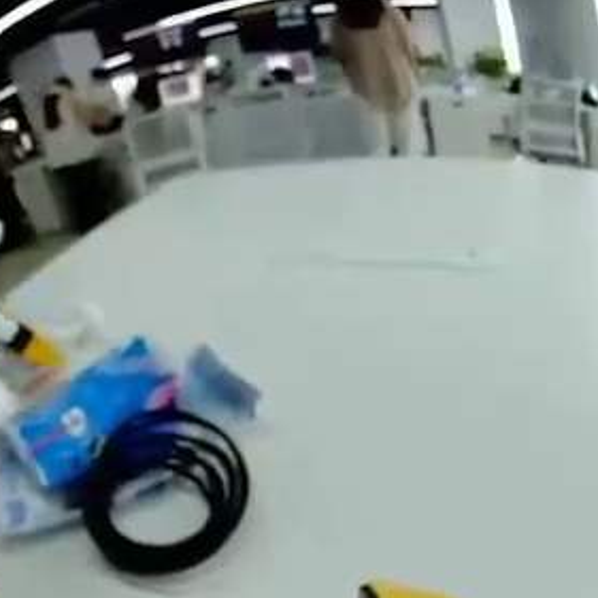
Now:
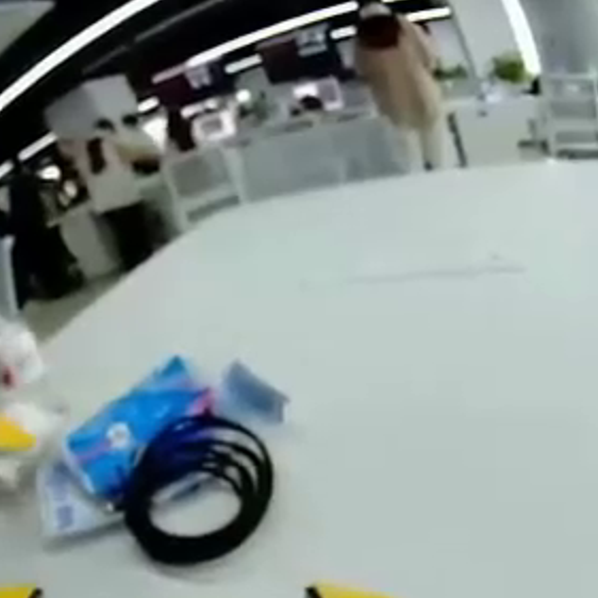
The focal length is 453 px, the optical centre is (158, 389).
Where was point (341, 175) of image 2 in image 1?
[306, 150]
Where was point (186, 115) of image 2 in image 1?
[154, 75]
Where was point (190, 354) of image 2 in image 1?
[152, 334]
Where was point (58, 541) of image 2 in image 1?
[10, 540]
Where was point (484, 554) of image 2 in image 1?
[459, 578]
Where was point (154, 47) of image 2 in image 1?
[126, 6]
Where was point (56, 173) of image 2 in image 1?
[14, 125]
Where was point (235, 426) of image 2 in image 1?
[202, 422]
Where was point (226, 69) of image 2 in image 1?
[199, 33]
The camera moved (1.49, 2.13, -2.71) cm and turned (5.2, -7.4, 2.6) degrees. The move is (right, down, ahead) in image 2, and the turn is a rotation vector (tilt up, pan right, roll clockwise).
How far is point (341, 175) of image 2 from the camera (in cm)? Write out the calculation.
Match in image 1: (306, 150)
Lens distortion: too large to triangulate
Depth ≈ 100.6 cm
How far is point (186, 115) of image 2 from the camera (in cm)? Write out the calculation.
Match in image 1: (154, 75)
Lens distortion: too large to triangulate
Depth ≈ 332.9 cm
